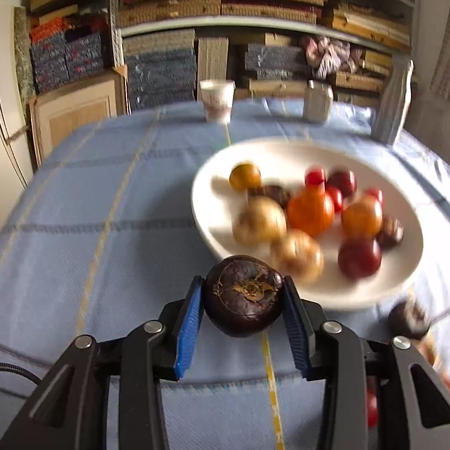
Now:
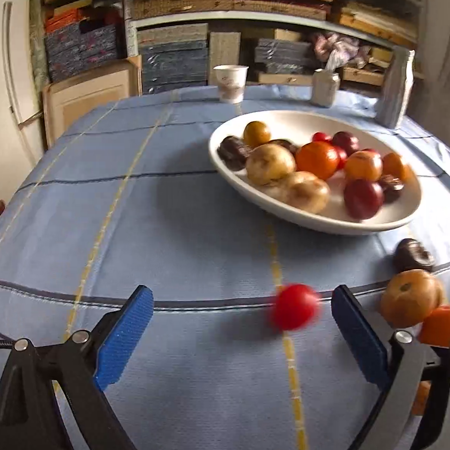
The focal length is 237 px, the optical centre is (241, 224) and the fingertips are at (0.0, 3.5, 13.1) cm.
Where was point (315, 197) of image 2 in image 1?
[308, 269]
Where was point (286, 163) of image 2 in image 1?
[278, 224]
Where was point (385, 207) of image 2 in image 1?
[383, 259]
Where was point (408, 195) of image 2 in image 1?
[408, 243]
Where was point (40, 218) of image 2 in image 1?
[24, 272]
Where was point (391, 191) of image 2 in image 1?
[390, 240]
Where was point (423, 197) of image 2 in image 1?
[424, 249]
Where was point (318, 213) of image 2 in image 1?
[311, 286]
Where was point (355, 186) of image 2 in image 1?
[353, 250]
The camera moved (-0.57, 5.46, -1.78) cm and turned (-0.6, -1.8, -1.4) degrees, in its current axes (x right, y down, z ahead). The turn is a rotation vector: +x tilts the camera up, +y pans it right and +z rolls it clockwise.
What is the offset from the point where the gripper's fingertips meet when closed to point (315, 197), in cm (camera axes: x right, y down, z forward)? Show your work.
Match in image 1: (308, 269)
Lens distortion: small
Corrected for the turn = (308, 269) rotated by (0.6, 1.8, 1.4) degrees = (315, 269)
Disparity in y = 269 - 197 = 72 px
Pixels from centre = 269 - 224 = 45 px
Depth = (focal length * move down - pixels from centre * move ahead) / disparity = (237 * 5.46 - 45 * (-1.78)) / 72 = (1294.02 - (-80.1)) / 72 = 1374.12 / 72 = 19.1 cm
Right of the camera ~ 6.1 cm
Down from the camera ~ -2.3 cm
Offset = (right, down, depth) - fingertips = (6.1, -2.3, 19.1) - (0.0, 3.5, 13.1) = (6.1, -5.8, 6.0) cm
Between the fingers? no
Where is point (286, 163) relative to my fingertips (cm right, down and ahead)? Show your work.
Match in image 1: (278, 224)
Lens distortion: small
Corrected for the turn = (278, 224) rotated by (0.6, 1.8, 1.4) degrees = (286, 223)
Disparity in y = 223 - 163 = 60 px
Pixels from centre = 223 - 224 = -1 px
Depth = (focal length * move down - pixels from centre * move ahead) / disparity = (237 * 5.46 - (-1) * (-1.78)) / 60 = (1294.02 - 1.78) / 60 = 1292.24 / 60 = 21.5 cm
Right of the camera ~ 4.3 cm
Down from the camera ~ -5.8 cm
Offset = (right, down, depth) - fingertips = (4.3, -5.8, 21.5) - (0.0, 3.5, 13.1) = (4.3, -9.3, 8.4) cm
Between the fingers? no
